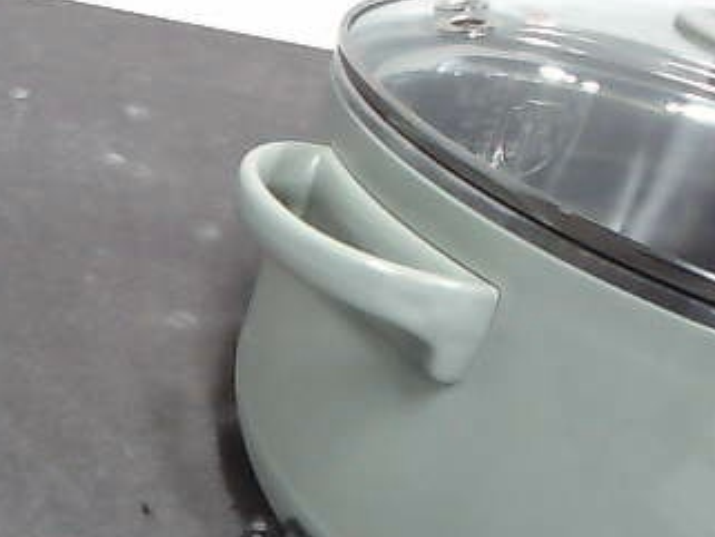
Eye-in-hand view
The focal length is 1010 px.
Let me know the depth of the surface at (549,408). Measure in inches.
8.5 inches
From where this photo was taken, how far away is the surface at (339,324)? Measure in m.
0.250 metres
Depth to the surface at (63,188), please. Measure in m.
0.471 metres
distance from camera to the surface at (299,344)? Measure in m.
0.267 metres
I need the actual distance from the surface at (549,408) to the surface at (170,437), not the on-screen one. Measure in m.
0.159 metres
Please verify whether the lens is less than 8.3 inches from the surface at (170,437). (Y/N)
N
